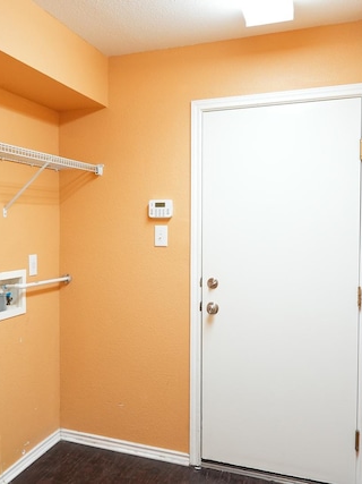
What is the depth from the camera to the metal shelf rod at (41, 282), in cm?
251.6
